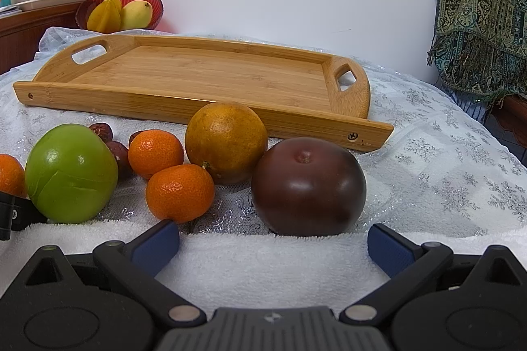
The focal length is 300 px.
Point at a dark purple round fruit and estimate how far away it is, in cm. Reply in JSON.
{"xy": [308, 185], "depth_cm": 15.1}
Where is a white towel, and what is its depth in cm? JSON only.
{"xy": [215, 271], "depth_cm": 12.6}
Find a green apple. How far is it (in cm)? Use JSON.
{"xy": [71, 168], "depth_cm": 12.9}
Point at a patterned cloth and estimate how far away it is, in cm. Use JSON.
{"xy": [515, 18], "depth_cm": 53.8}
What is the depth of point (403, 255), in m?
0.100
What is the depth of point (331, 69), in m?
0.394
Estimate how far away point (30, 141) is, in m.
0.199
